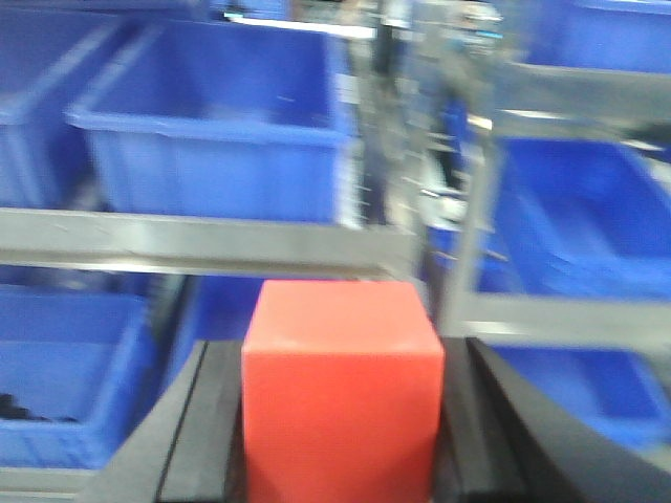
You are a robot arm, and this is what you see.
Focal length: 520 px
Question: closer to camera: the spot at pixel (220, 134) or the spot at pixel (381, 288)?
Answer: The spot at pixel (381, 288)

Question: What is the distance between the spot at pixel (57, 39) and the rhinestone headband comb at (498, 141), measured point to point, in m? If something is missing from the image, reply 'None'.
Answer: None

